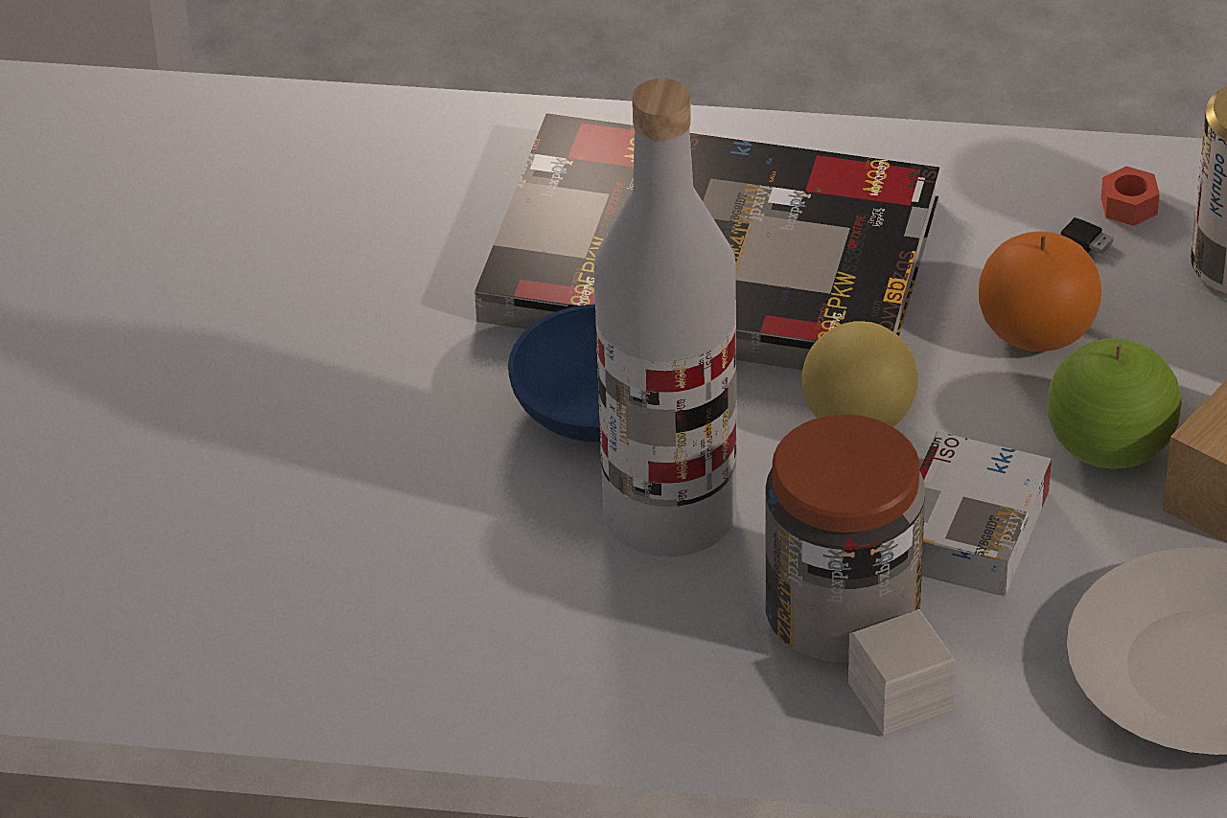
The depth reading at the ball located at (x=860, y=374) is 2.21 metres.
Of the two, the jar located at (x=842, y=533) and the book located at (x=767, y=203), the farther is the book.
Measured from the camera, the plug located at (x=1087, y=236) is 2.37 metres away.
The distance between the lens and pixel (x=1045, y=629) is 2.14 metres.
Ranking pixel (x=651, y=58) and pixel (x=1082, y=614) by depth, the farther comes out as pixel (x=651, y=58).
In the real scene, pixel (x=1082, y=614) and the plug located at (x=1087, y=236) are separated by 0.32 metres, point to point.
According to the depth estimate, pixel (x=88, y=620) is 2.17 metres from the camera.
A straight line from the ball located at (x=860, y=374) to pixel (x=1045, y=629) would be 0.18 metres long.
